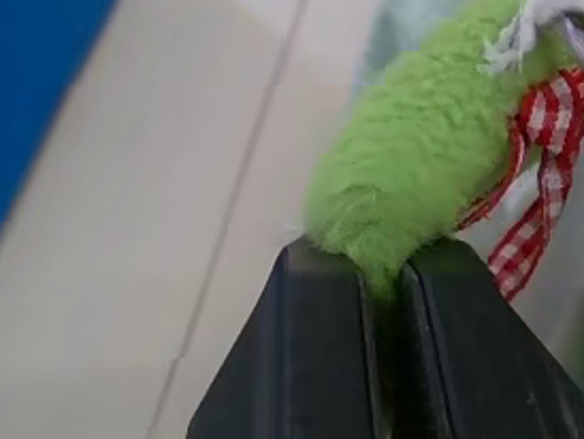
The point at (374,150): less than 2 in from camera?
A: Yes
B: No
B

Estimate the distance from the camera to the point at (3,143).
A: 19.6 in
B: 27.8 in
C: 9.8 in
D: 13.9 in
D

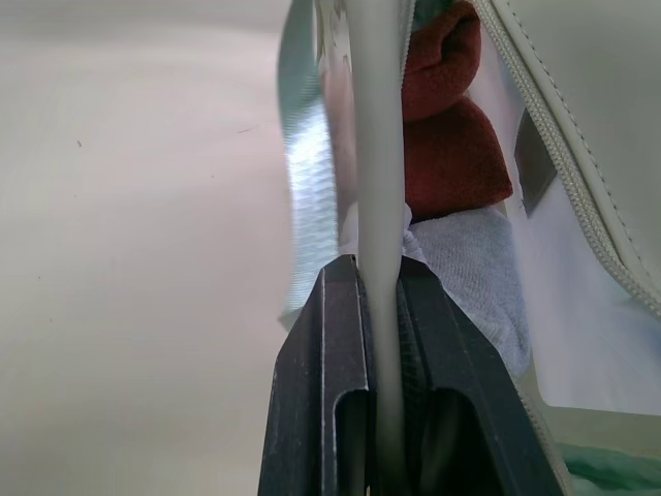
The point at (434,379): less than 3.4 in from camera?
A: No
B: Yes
B

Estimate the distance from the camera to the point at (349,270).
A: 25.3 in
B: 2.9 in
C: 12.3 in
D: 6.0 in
B

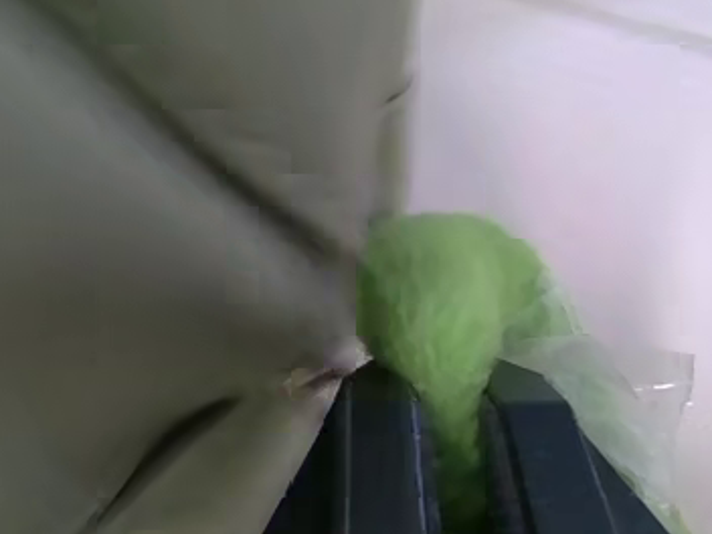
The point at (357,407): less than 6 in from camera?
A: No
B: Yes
B

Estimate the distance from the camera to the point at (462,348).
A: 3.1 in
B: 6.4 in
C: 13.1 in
A

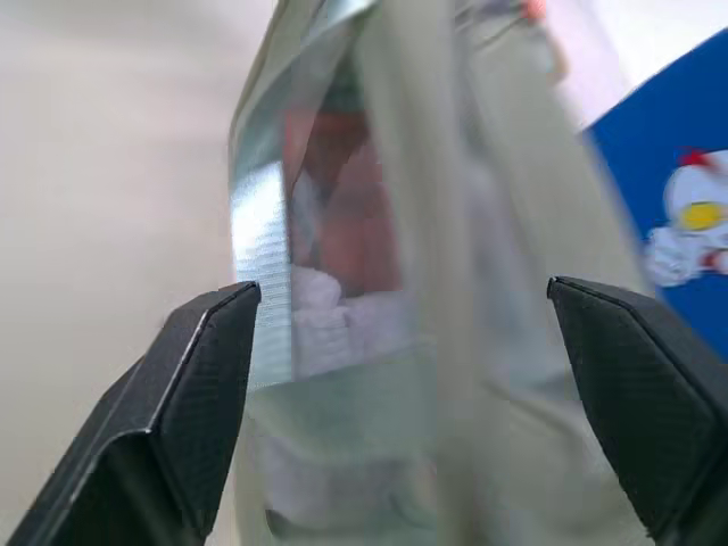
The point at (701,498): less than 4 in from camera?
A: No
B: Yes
B

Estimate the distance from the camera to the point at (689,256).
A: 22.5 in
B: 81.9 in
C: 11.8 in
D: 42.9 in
C

